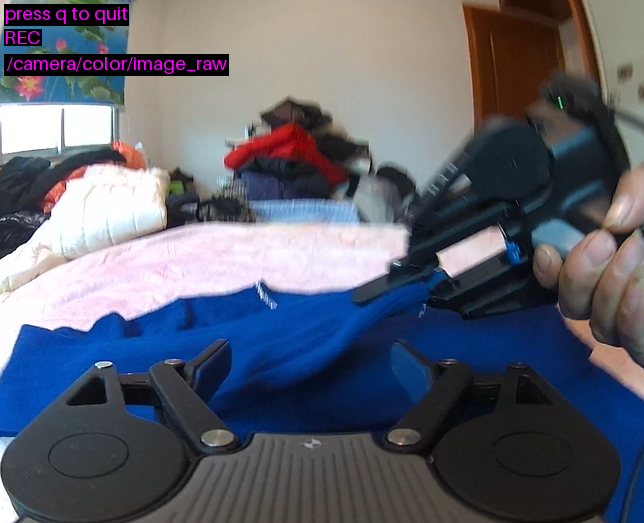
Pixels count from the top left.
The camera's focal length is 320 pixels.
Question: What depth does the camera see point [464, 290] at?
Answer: 168 mm.

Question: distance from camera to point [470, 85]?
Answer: 1950 mm.

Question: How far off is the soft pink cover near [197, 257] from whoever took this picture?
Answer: 459 mm.

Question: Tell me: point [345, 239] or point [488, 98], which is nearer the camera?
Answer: Point [345, 239].

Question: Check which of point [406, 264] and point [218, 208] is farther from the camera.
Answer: Point [218, 208].

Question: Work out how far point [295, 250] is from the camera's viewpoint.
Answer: 498 mm.

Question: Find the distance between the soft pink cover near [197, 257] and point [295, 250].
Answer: 154 mm.

